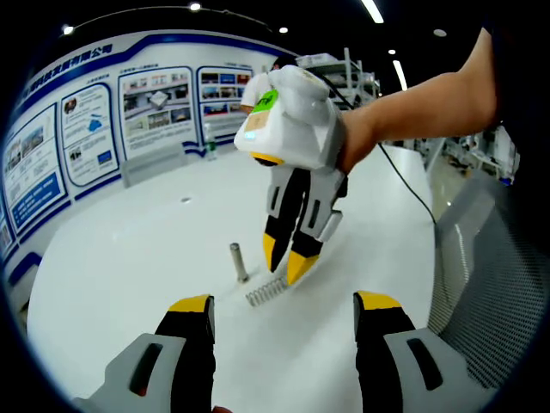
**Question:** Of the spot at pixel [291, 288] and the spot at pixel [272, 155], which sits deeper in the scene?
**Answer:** The spot at pixel [291, 288]

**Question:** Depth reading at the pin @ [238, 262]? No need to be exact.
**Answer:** 8 inches

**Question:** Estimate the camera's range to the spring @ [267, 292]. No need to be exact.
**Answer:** 8 inches

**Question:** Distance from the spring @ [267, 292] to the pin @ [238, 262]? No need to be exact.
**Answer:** 2 inches

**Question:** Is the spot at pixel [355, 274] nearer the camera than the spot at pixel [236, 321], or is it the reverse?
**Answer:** The spot at pixel [236, 321]

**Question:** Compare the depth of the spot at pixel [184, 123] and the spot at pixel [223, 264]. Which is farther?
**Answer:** The spot at pixel [184, 123]

